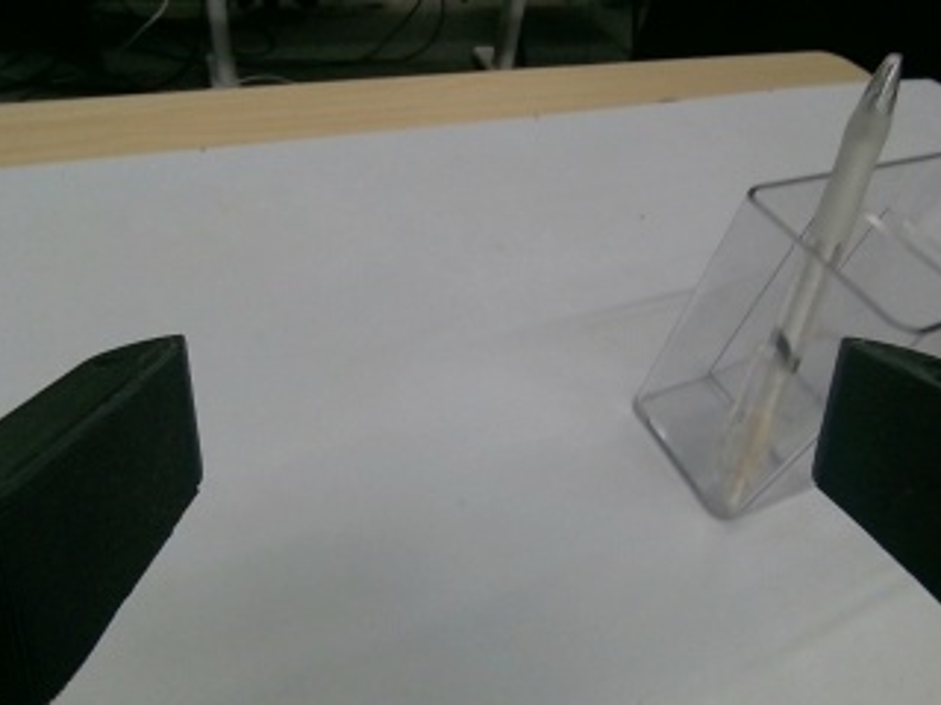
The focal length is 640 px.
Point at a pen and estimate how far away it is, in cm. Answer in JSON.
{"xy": [777, 356], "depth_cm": 19.4}
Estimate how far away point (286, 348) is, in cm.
25.3
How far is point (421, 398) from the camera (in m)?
0.247
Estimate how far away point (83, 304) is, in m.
0.252
